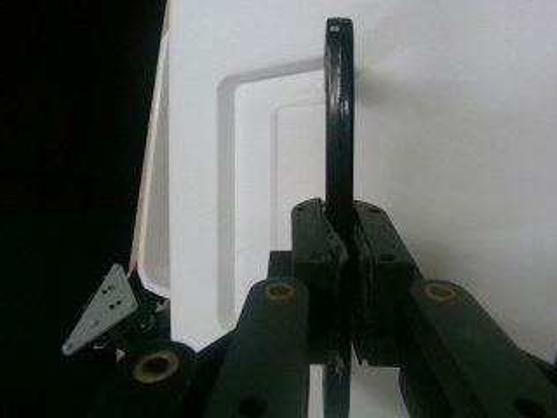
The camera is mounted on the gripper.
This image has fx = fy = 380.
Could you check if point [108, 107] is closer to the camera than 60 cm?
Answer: No
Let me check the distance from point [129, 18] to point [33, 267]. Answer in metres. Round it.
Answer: 0.72 m
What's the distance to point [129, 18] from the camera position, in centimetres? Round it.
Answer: 107 cm
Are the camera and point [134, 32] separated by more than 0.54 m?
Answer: Yes
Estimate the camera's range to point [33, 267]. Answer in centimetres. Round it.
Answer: 101 cm
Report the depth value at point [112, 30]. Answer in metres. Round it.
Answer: 1.05 m
